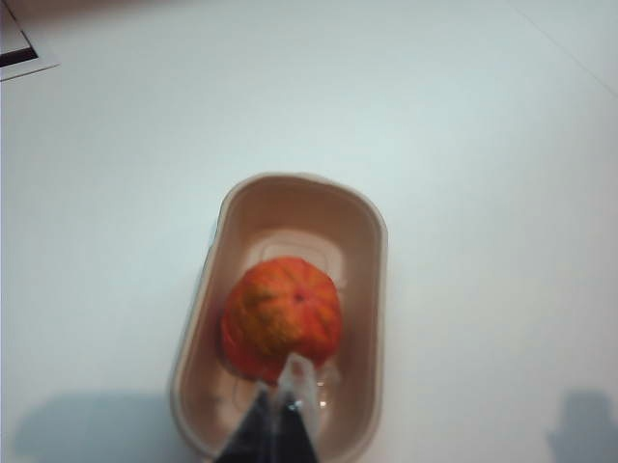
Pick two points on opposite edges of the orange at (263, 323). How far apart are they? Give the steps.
True span ≈ 7.0 cm
Endpoints: (221, 339), (338, 296)
Apparent span = sqrt((338 - 221)^2 + (339 - 296)^2) = 125 px
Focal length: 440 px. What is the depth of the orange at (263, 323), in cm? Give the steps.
Depth = focal length * true span / apparent span = 440 * 7.0 / 125 = 24.6 cm
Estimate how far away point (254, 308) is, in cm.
23.3
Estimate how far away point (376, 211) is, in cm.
29.9
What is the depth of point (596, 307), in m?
0.357
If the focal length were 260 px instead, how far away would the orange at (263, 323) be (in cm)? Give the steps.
Depth = focal length * true span / apparent span = 260 * 7.0 / 125 = 14.6 cm
